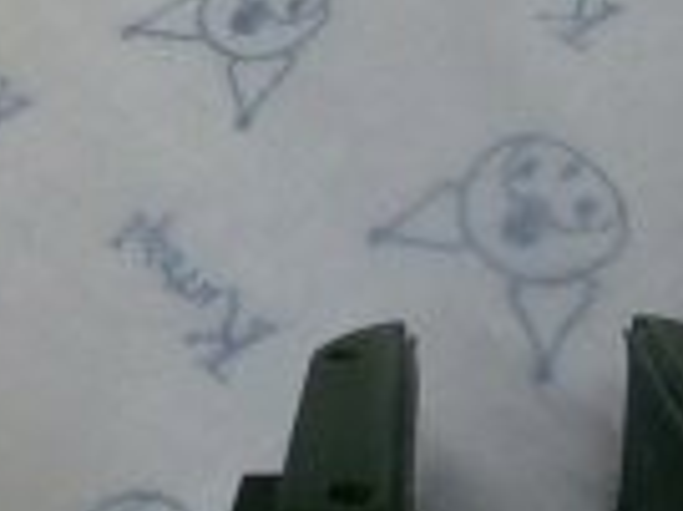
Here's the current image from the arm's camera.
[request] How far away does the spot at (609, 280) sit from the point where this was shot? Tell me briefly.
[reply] The spot at (609, 280) is at a depth of 0.113 meters.
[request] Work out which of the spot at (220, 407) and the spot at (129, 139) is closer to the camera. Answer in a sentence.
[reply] Between the spot at (220, 407) and the spot at (129, 139), the one more in the foreground is the spot at (220, 407).
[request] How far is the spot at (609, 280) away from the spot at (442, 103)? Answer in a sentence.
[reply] The spot at (609, 280) and the spot at (442, 103) sit about 0.037 meters from each other.
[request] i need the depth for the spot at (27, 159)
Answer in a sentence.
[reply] Seen from the camera, the spot at (27, 159) lies at a depth of 0.165 meters.
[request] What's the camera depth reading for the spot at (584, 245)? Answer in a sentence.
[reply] From the viewpoint of this photo, the spot at (584, 245) is 0.117 meters away.
